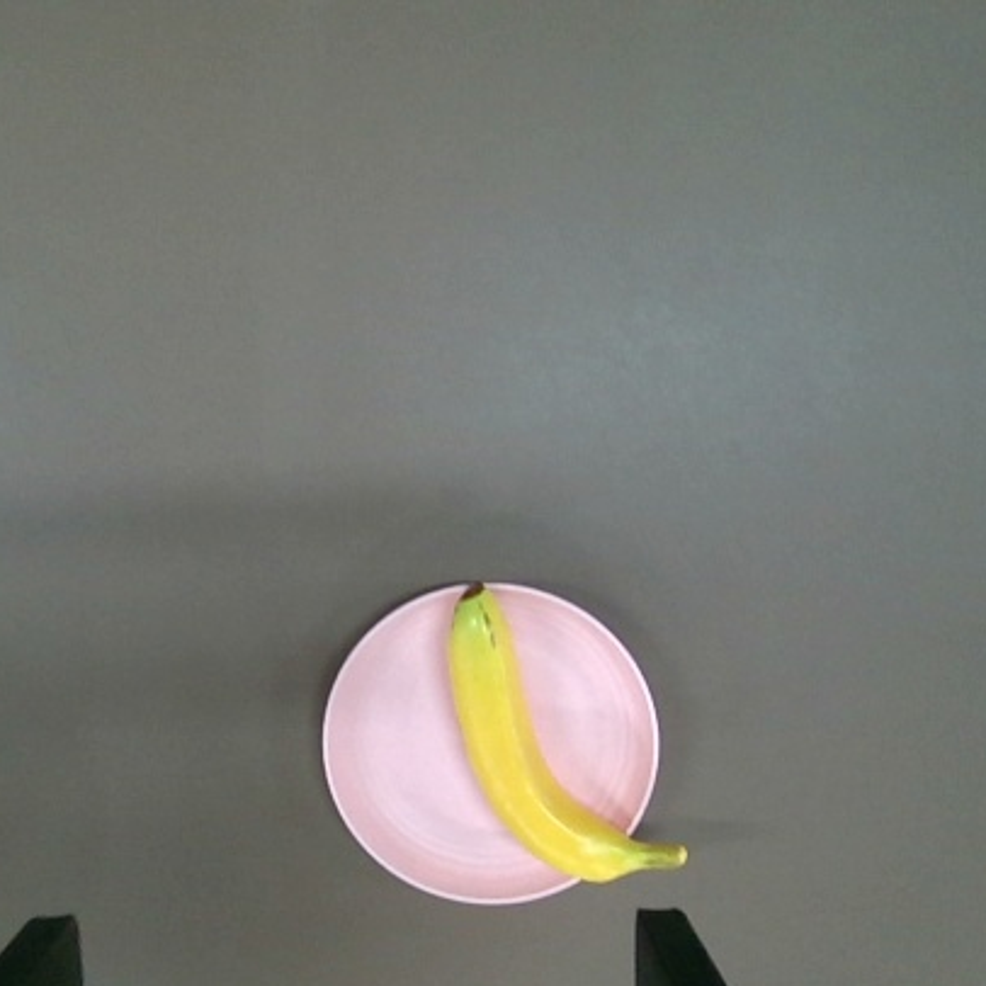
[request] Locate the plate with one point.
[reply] (389, 763)
